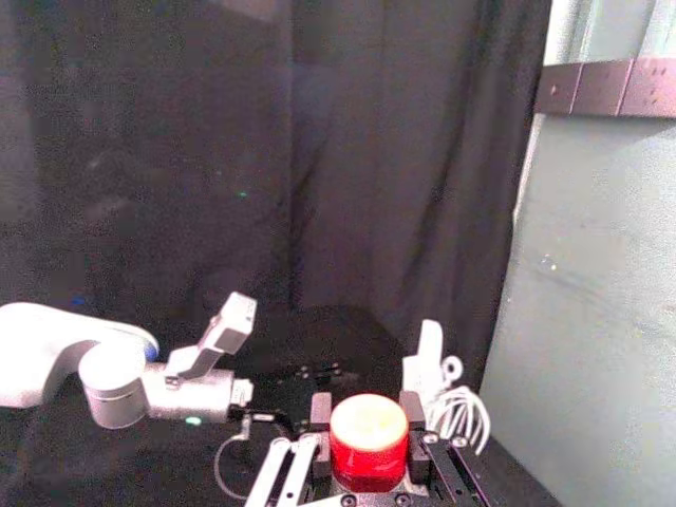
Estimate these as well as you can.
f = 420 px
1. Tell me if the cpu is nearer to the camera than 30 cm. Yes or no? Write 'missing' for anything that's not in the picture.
missing
2. Can you see the red cap? Yes or no?
yes
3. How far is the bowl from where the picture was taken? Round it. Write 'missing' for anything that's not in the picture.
missing
